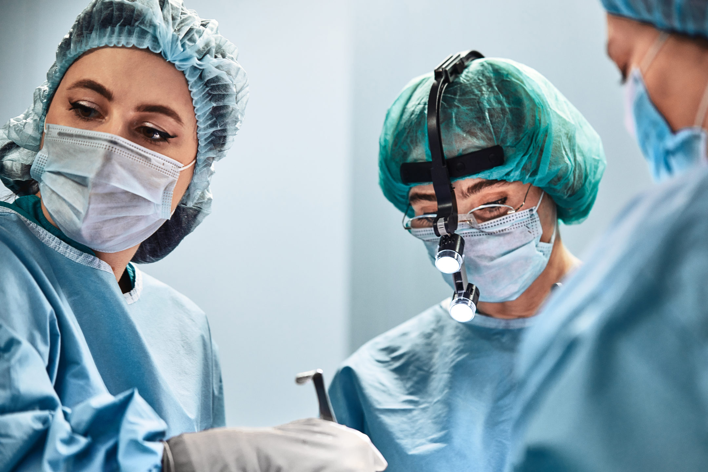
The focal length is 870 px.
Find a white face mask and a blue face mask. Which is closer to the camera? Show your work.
White face mask: at (103, 187), depth ≈ 83.1 cm
Blue face mask: at (501, 253), depth ≈ 95.6 cm
Depths: 83.1 < 95.6
Closer: white face mask
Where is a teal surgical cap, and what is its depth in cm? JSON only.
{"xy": [504, 124], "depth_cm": 95.1}
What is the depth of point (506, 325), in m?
1.015
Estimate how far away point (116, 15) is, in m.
0.857
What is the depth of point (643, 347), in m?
0.538
